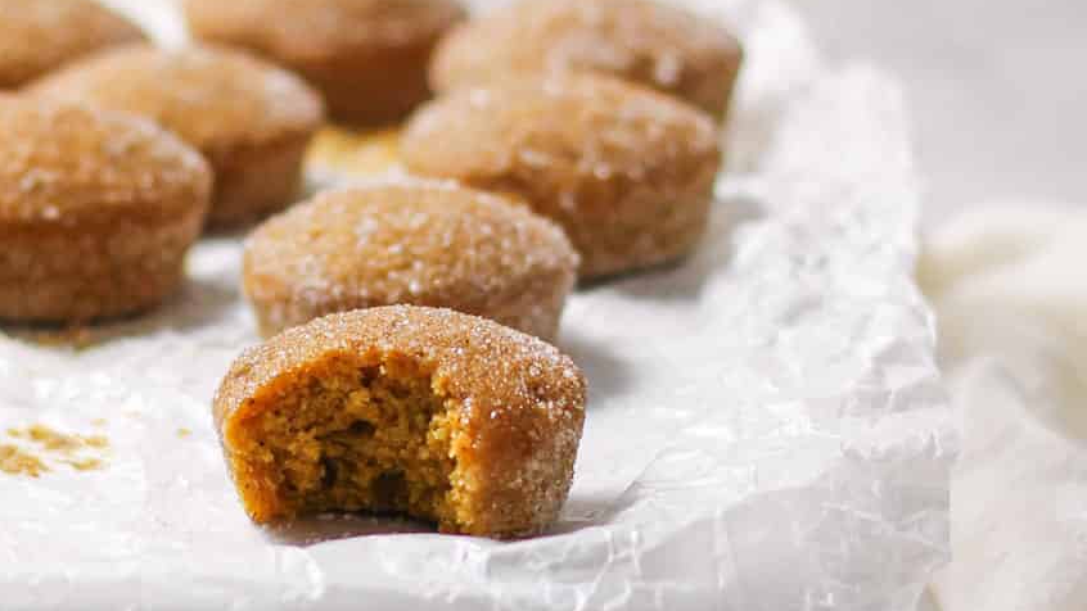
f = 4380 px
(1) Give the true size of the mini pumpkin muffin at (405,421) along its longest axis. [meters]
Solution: 0.042 m
